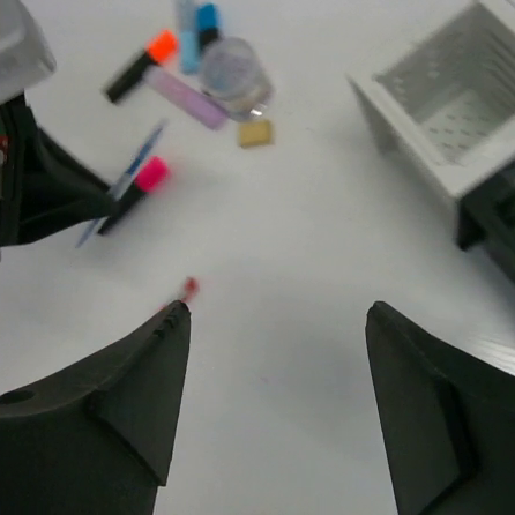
**Question:** fingertips to the pink highlighter at pixel column 158, row 79 under 90cm? Answer in JSON.
**Answer:** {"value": true}

